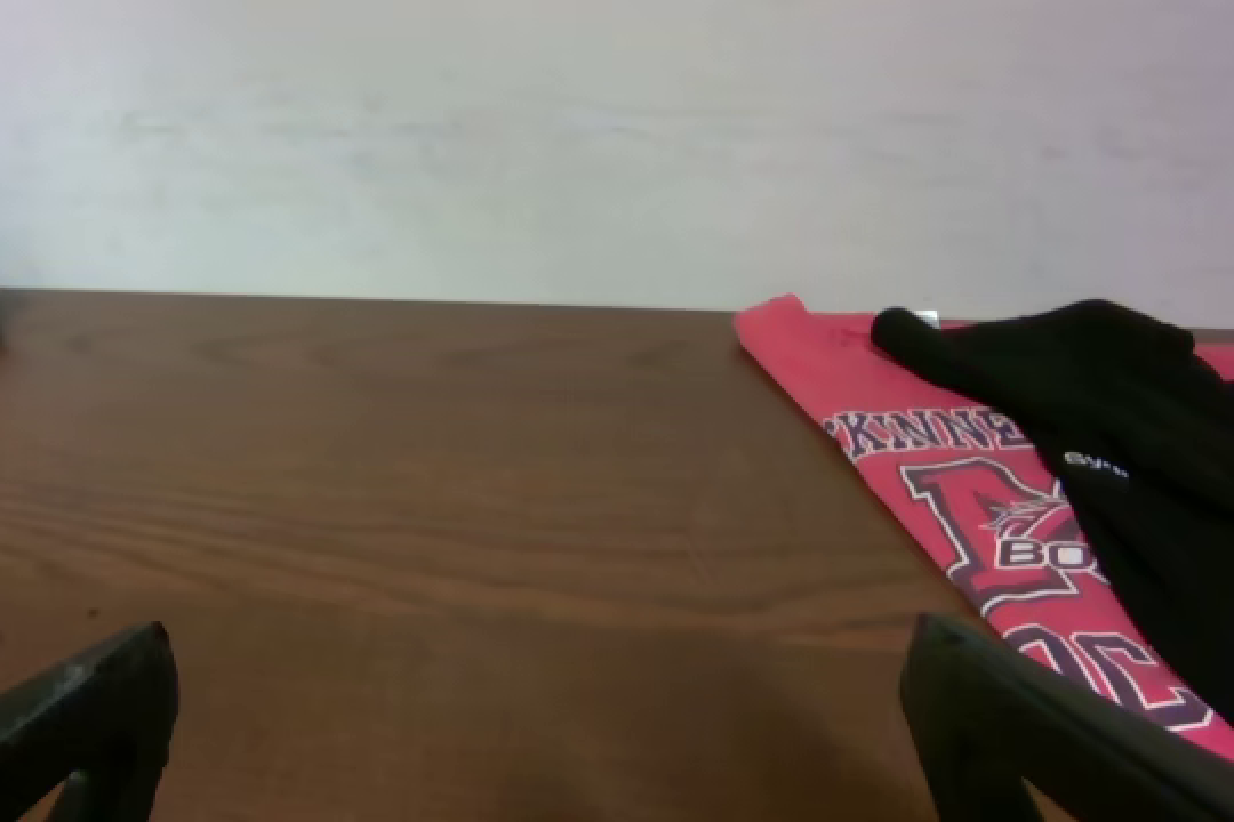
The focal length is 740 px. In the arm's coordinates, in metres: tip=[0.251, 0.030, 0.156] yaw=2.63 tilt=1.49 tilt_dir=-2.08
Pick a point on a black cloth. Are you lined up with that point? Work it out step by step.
Black cloth: pixel (1150, 432)
Spot straight below the gripper: below the picture
Offset right in the picture ≈ 0.318 m
Offset up in the picture ≈ 0.268 m
Picture right, in the arm's axes = (cos(yaw), sin(yaw)) = (cos(2.63), sin(2.63)) = (-0.872, 0.490)
Picture up, in the arm's axes = (-sin(yaw), cos(yaw)) = (-0.490, -0.872)
Move = offset right × picture right + offset up × picture up = 0.318 × (-0.872, 0.490) + 0.268 × (-0.490, -0.872) = (-0.409, -0.078) m
Goal = tip + move = (0.251, 0.030) + (-0.409, -0.078) = (-0.158, -0.048) m
Distance to move = √((-0.409)² + (-0.078)²) = 0.416 m
Lined up (within 0.02 m)? 0.416 ≥ 0.02, so no
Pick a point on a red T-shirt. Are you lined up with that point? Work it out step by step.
Red T-shirt: pixel (938, 448)
Spot straight below the gripper: below the picture
Offset right in the picture ≈ 0.220 m
Offset up in the picture ≈ 0.286 m
Picture right, in the arm's axes = (cos(yaw), sin(yaw)) = (cos(2.63), sin(2.63)) = (-0.872, 0.490)
Picture up, in the arm's axes = (-sin(yaw), cos(yaw)) = (-0.490, -0.872)
Move = offset right × picture right + offset up × picture up = 0.220 × (-0.872, 0.490) + 0.286 × (-0.490, -0.872) = (-0.332, -0.142) m
Goal = tip + move = (0.251, 0.030) + (-0.332, -0.142) = (-0.081, -0.112) m
Distance to move = √((-0.332)² + (-0.142)²) = 0.361 m
Lined up (within 0.02 m)? 0.361 ≥ 0.02, so no
